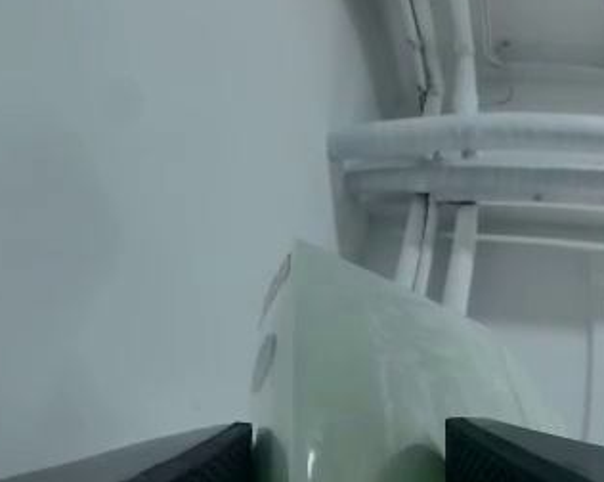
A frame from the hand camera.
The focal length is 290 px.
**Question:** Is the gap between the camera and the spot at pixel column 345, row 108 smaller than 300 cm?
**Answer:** Yes

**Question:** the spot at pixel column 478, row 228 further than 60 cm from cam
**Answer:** Yes

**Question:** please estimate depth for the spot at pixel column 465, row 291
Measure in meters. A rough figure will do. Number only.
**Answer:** 0.84

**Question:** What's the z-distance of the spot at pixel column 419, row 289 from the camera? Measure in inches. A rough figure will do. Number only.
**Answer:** 36

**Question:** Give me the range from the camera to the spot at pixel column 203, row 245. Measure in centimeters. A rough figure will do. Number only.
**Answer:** 64

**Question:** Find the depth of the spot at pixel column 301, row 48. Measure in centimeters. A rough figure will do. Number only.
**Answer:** 88

